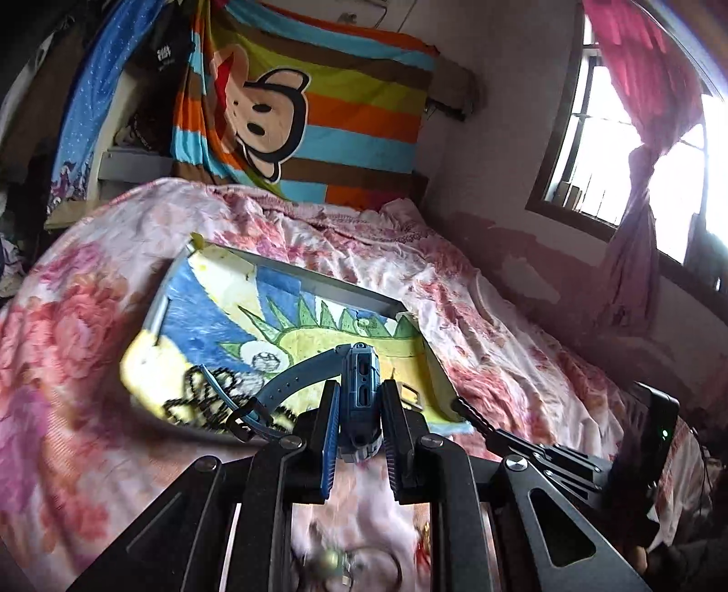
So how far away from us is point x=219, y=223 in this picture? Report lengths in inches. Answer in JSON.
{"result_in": 17.3}
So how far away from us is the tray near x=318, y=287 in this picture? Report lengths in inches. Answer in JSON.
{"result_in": 16.4}
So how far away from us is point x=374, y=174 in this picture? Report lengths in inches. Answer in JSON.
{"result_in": 60.7}
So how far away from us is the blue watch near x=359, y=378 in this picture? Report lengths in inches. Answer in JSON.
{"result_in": 4.7}
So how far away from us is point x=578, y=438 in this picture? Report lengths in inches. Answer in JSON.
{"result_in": 14.2}
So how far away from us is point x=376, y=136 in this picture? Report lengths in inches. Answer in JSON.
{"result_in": 56.4}
